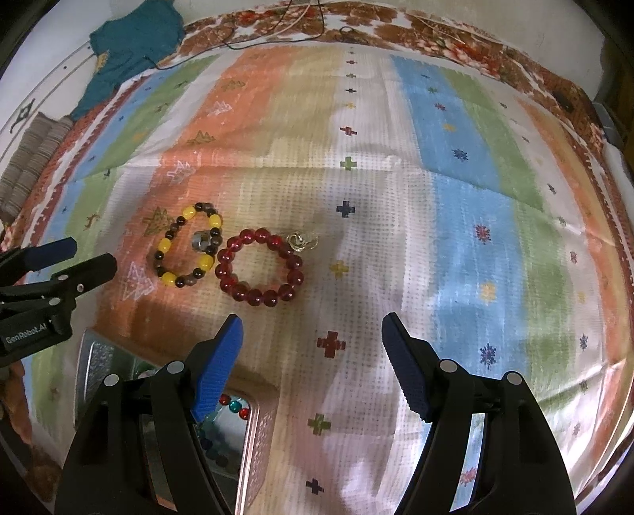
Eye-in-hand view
Q: Estimate how far from the lens the spot at pixel 279,395 is. Measure in m. Tell me briefly.
A: 0.157 m, roughly.
Q: How far apart are the spot at pixel 109,313 and the spot at pixel 343,451 in real space, point to point (m)? Tell me briefly.
A: Straight line: 0.238 m.
Q: How far does the camera sit from the spot at pixel 491,320 (m)? Tell me briefly.
A: It's roughly 0.171 m from the lens.
Q: is the spot at pixel 132,352 nearer to camera compared to the spot at pixel 497,349
True or false?
A: true
Q: Work out which of the spot at pixel 343,451 and the spot at pixel 418,168 is closer to the camera. Tell me briefly.
A: It looks like the spot at pixel 343,451 is nearer.
